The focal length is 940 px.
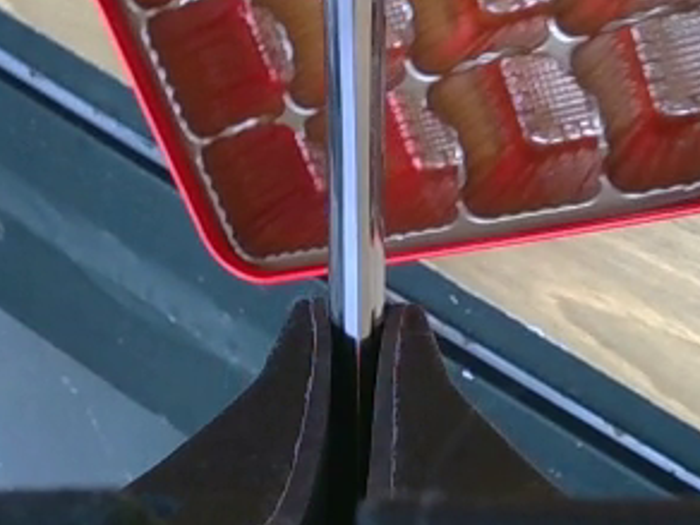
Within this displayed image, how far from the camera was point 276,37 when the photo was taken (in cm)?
28.5

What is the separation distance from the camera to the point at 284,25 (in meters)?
0.279

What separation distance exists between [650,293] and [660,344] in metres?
0.019

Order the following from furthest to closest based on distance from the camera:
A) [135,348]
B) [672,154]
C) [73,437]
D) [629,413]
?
[73,437], [135,348], [629,413], [672,154]

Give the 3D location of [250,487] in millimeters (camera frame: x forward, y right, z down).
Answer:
(80, -8, 19)

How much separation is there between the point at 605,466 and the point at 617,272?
8.4 centimetres

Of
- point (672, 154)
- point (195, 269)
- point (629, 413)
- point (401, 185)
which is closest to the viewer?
point (672, 154)

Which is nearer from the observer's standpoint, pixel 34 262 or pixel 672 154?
pixel 672 154

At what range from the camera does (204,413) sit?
1.453 feet

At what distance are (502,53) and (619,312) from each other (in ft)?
0.352

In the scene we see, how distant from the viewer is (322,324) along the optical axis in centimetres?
13.2

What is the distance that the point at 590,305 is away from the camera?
319 mm

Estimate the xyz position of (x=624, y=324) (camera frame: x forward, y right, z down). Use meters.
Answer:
(0.316, 0.093, 0.021)

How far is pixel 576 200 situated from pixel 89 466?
1.140ft

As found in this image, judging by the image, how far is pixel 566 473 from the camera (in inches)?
14.15

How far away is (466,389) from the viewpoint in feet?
1.191

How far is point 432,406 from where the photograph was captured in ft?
0.329

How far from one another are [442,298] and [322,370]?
24.4cm

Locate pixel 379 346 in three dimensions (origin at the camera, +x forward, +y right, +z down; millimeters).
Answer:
(122, 4, 11)

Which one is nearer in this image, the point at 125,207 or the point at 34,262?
the point at 125,207

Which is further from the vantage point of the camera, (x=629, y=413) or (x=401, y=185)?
(x=629, y=413)

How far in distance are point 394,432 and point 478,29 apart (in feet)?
0.660

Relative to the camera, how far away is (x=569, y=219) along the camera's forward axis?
0.245 meters
